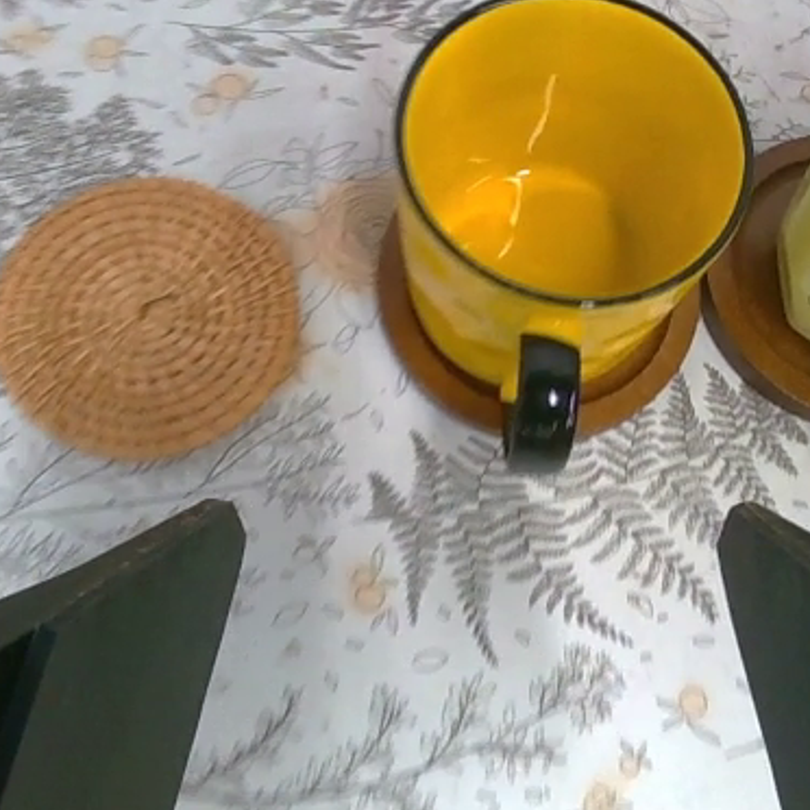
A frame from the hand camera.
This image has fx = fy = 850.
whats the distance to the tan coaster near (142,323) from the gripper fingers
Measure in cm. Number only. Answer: 17.3
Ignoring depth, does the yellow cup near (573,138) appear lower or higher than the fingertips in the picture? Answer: higher
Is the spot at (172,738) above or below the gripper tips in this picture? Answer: below
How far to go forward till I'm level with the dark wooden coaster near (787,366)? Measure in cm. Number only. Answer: 11.2
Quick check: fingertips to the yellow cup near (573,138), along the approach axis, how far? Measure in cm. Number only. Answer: 15.5
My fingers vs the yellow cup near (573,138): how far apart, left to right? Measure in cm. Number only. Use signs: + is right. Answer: +2.8
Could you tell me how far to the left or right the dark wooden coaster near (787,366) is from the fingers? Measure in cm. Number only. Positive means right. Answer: +10.0
